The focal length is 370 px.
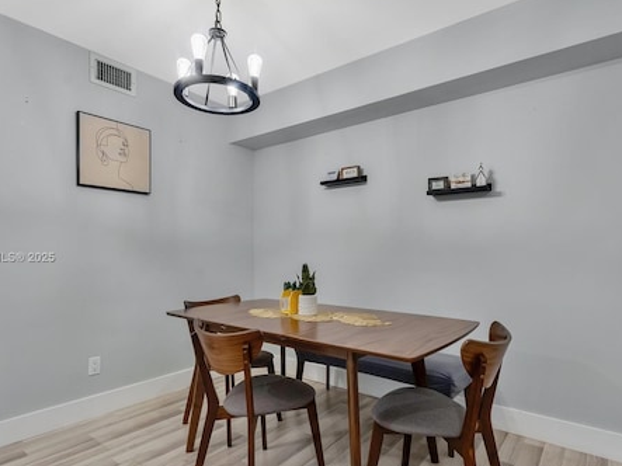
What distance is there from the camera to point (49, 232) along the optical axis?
2.49m

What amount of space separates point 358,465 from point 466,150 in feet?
6.91

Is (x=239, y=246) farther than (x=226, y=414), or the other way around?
(x=239, y=246)

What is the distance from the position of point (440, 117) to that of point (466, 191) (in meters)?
0.62

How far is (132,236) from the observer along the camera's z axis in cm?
292

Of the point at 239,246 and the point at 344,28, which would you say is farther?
the point at 239,246

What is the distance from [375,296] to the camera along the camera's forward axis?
9.73 feet

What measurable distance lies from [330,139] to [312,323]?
6.50ft

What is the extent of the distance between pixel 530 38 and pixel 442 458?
241 cm

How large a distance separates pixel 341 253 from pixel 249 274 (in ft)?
3.69

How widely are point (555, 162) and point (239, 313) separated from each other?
2115mm

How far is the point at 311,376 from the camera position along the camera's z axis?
3272 millimetres

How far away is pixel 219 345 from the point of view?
1.45 m

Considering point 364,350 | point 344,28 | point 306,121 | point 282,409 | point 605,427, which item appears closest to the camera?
point 364,350

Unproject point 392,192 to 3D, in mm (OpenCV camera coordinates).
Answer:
(651, -305, 2912)

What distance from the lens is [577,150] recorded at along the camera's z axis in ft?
7.07

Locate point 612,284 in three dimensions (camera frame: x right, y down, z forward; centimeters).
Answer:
(171, 29, 200)

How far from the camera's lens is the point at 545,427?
2128 mm

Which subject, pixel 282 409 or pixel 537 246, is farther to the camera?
pixel 537 246

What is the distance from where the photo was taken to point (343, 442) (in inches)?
83.7

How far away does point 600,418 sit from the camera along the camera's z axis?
6.48 feet

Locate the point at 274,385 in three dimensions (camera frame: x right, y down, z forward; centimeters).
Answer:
(-18, 77, 182)

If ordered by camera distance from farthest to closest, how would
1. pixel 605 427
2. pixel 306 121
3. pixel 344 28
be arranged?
pixel 306 121
pixel 344 28
pixel 605 427
